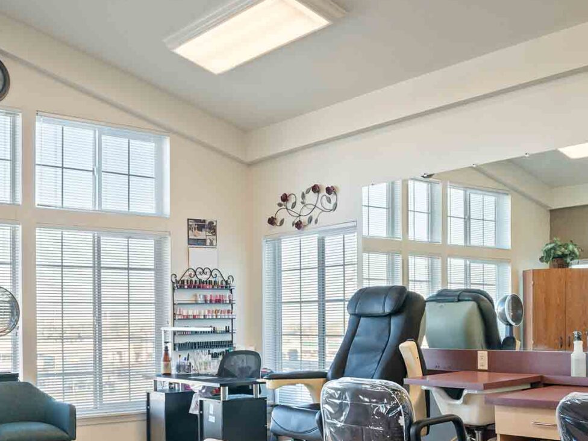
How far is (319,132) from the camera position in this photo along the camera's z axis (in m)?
6.20

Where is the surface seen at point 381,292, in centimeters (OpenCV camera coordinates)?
(54, 46, 480)

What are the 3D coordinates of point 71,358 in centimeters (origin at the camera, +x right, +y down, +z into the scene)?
(-175, 110, 588)

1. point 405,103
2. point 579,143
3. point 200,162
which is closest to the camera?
point 579,143

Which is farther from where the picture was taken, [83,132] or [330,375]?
[83,132]

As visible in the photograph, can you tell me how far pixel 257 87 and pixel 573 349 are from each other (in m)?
3.06

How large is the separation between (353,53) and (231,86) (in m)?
1.20

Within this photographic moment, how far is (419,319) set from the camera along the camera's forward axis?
15.3ft

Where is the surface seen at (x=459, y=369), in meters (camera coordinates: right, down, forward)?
(1.06, 0.97, 4.91)

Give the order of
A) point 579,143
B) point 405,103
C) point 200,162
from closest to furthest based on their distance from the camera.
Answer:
point 579,143
point 405,103
point 200,162

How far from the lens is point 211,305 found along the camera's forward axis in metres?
6.57

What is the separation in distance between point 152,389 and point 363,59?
3074 mm

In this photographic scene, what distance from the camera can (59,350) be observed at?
583 cm

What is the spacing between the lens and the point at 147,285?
254 inches

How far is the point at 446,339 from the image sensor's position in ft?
16.5

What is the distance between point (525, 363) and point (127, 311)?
3.25m

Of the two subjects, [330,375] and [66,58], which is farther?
[66,58]

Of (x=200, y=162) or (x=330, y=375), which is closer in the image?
(x=330, y=375)

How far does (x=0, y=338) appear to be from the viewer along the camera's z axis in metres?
5.53

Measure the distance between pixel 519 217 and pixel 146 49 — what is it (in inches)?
115

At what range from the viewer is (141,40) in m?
5.67

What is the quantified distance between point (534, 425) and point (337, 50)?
2784mm

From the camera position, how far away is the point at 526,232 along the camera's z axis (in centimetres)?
466
